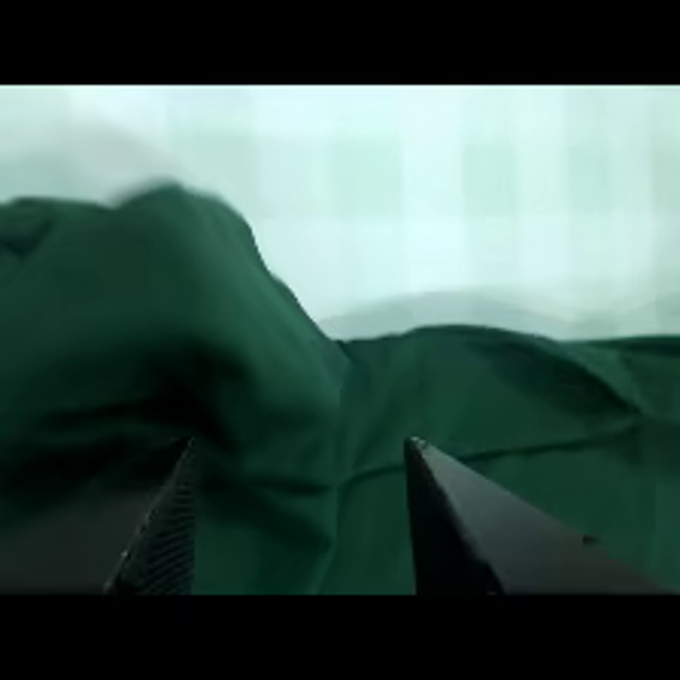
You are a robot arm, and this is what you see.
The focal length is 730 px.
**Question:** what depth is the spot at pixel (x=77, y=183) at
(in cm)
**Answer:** about 27.9 centimeters

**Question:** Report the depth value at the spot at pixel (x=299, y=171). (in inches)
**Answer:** about 12.8 inches

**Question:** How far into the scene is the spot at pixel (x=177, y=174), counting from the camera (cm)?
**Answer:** about 29.9 centimeters

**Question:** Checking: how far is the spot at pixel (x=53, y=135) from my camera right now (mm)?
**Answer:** about 274 millimeters

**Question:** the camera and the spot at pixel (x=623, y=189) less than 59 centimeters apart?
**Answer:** yes

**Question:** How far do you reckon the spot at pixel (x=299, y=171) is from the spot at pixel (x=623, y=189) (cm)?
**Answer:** about 21.8 centimeters

